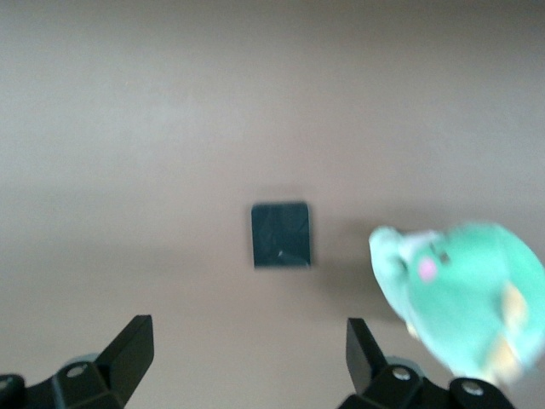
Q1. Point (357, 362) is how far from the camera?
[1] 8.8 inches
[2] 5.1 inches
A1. 2

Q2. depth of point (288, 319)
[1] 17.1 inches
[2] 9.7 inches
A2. 1

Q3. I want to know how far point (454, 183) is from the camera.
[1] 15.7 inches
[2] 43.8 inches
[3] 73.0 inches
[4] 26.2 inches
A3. 1

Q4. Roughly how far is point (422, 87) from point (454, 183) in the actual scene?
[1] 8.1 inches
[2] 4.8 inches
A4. 2

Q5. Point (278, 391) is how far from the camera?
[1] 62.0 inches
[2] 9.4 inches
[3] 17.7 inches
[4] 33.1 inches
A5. 3

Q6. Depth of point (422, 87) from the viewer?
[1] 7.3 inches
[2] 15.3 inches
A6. 2

